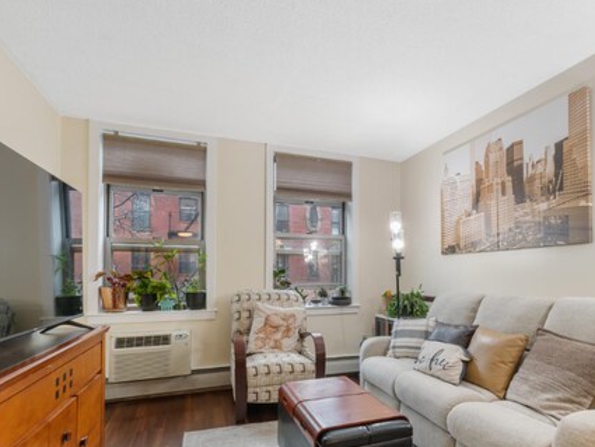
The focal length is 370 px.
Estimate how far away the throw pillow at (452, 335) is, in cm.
265.5
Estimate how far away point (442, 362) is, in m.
2.467
